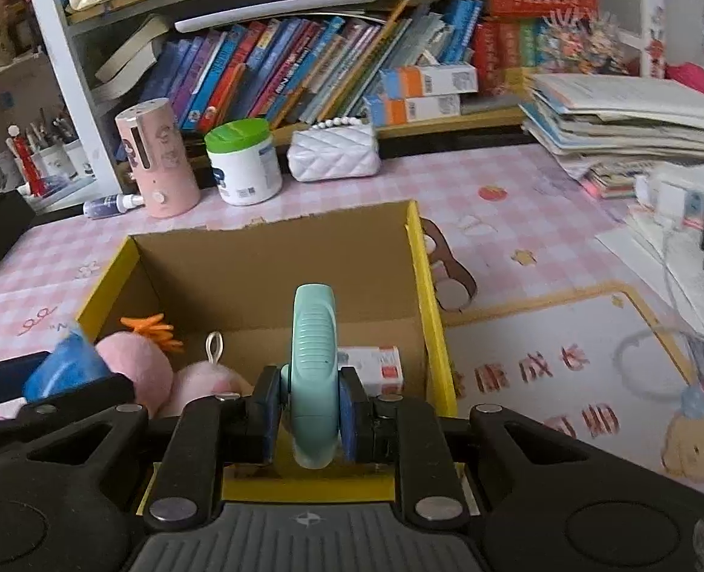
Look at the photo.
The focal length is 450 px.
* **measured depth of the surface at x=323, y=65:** 66 centimetres
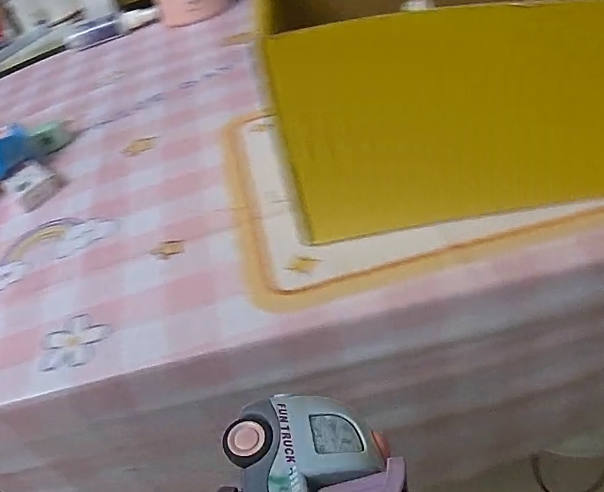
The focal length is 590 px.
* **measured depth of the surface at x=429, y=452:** 35 centimetres
